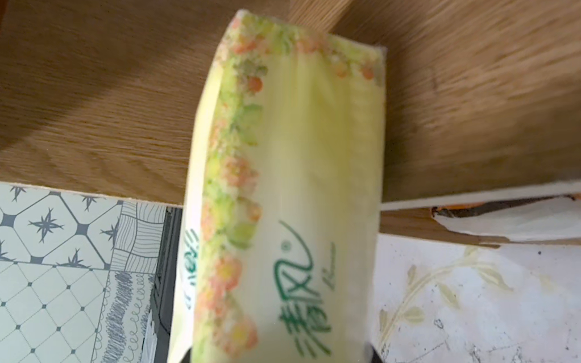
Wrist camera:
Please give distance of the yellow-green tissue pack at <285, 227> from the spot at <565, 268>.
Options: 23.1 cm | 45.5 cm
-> 23.1 cm
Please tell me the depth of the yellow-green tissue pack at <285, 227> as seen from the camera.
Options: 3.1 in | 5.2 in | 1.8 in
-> 3.1 in
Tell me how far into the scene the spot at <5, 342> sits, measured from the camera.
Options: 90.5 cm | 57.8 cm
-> 57.8 cm
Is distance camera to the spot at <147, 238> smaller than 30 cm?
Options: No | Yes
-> No
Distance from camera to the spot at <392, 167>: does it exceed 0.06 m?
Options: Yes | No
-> Yes
